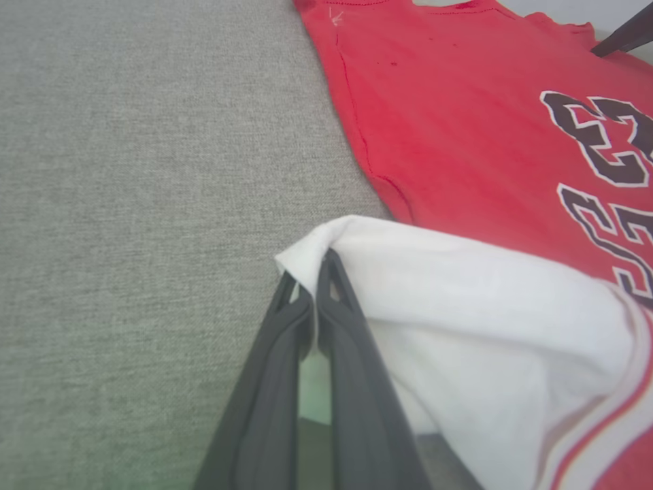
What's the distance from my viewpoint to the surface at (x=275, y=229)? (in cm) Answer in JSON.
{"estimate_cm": 13.7}
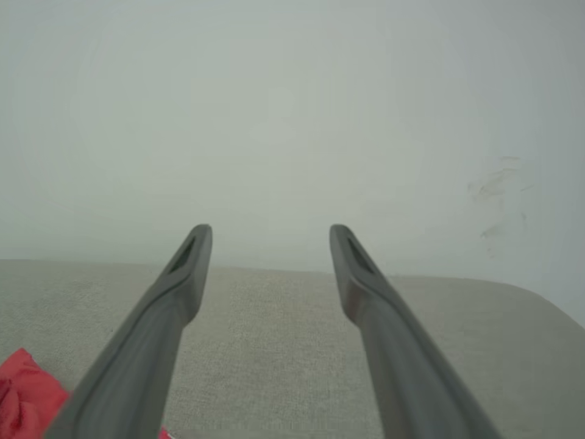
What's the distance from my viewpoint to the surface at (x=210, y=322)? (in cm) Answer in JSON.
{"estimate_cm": 36.2}
